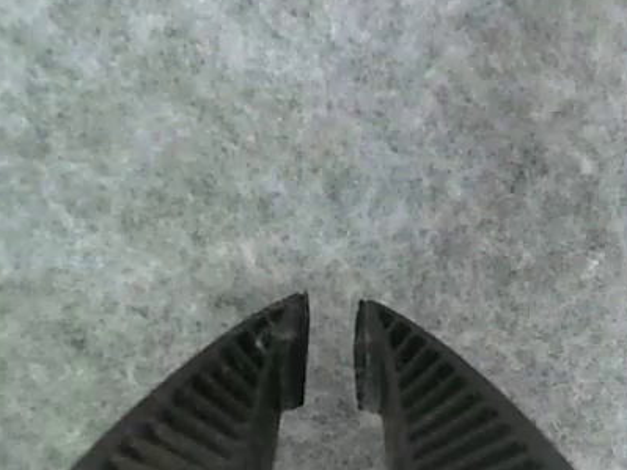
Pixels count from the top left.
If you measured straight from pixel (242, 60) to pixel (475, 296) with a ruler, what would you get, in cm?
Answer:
6.4cm
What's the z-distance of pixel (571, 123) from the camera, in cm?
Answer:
14.2cm
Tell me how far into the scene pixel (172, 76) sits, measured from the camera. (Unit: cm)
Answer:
13.1cm
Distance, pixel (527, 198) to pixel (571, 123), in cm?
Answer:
1.9cm
